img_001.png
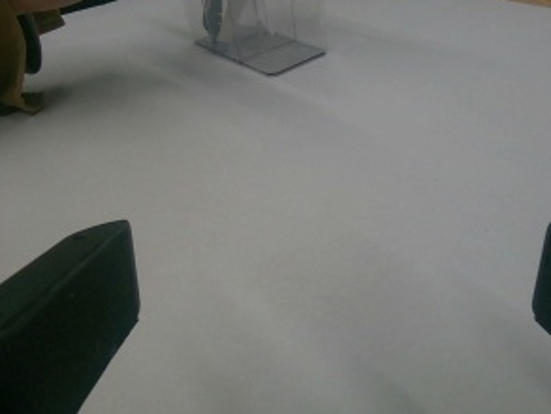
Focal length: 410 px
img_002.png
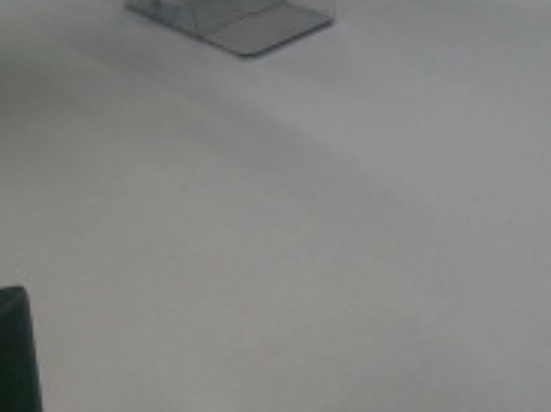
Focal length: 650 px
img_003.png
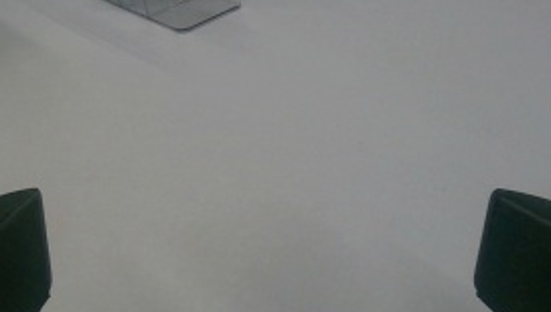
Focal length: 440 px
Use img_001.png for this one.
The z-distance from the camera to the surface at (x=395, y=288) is 0.152 m.
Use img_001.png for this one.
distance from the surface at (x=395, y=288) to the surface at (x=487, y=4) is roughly 0.355 m
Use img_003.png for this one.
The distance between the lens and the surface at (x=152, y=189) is 0.185 m.
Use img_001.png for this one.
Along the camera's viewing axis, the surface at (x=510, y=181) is 0.188 m out.
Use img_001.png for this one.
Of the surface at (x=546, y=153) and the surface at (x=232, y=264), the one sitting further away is the surface at (x=546, y=153).
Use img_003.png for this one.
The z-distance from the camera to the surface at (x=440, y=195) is 0.180 m.
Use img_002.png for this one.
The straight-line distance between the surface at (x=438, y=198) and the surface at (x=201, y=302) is 0.085 m.
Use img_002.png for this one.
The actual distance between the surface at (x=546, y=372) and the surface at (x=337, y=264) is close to 0.066 m.
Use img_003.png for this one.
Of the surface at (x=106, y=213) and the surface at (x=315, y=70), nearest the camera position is the surface at (x=106, y=213).
